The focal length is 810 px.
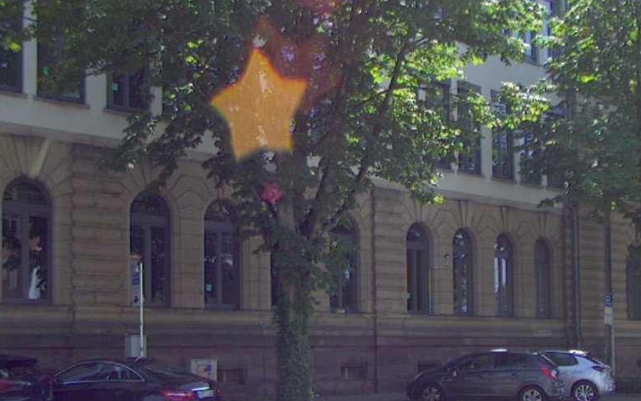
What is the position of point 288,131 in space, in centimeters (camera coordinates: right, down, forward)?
(-65, -126, 1603)

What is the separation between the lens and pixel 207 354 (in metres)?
20.6

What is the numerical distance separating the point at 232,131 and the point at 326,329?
32.2ft

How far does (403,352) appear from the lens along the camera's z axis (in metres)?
25.7

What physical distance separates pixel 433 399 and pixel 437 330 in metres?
7.36

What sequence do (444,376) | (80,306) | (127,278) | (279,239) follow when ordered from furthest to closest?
(444,376) → (80,306) → (127,278) → (279,239)

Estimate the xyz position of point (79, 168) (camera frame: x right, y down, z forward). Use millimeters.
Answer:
(-5879, -764, 19500)

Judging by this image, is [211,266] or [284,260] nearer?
[284,260]

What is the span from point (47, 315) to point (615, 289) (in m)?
24.0

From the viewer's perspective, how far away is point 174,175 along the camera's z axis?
21.4m

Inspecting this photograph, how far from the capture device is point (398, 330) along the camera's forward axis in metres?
25.6

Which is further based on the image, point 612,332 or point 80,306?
point 612,332

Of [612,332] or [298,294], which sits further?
[612,332]

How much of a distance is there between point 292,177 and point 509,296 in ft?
58.6

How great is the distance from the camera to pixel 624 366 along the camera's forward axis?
2791 centimetres

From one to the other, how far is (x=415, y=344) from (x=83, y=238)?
1188 centimetres

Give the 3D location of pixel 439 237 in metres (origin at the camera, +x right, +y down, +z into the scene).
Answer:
(3.98, 1.23, 27.91)

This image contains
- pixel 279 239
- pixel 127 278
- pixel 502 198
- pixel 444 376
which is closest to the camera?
pixel 279 239

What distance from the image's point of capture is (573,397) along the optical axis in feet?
68.7

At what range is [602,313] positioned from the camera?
27.6 m

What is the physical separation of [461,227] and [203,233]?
9.82 m

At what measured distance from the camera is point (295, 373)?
15.9 meters

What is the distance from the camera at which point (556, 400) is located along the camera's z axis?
19.9 meters
